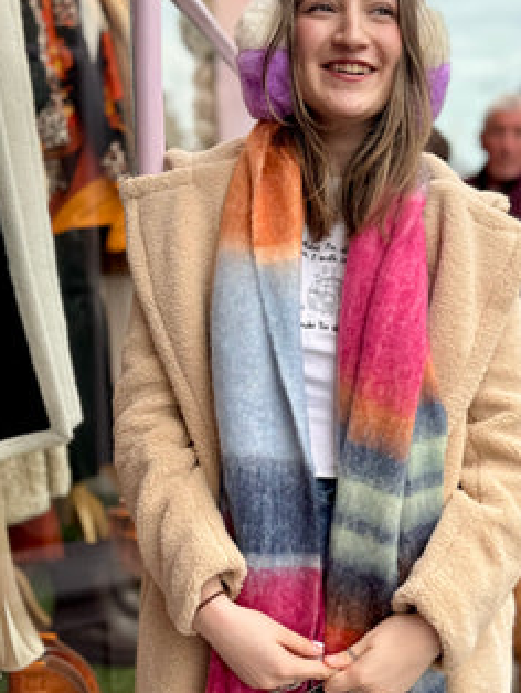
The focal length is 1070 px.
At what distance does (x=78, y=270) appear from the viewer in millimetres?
2376

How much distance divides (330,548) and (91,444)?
1.01 m

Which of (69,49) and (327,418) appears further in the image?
(69,49)

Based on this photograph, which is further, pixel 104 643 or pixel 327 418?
pixel 104 643

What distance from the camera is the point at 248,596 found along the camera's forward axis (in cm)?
140

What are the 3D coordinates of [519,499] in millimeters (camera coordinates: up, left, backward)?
(-205, -347, -1406)

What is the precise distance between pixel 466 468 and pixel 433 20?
0.61 metres

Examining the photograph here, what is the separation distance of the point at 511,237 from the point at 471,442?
29 cm

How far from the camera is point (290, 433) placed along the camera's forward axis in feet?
4.61

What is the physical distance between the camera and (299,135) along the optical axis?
1.51 metres

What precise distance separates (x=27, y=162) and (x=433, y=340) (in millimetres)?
935

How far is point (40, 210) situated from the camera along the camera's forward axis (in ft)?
6.71

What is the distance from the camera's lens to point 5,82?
1967 millimetres

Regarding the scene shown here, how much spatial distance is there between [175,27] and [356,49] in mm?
1549

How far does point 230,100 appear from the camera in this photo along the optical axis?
4.60 metres

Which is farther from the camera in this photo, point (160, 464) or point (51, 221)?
point (51, 221)

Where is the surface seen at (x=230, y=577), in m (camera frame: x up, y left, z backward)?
(-0.30, 0.04, -1.38)

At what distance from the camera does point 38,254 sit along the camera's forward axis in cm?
202

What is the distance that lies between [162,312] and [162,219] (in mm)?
128

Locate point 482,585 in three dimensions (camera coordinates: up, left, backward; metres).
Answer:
(-0.31, -0.28, -1.34)

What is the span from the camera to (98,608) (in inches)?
96.6
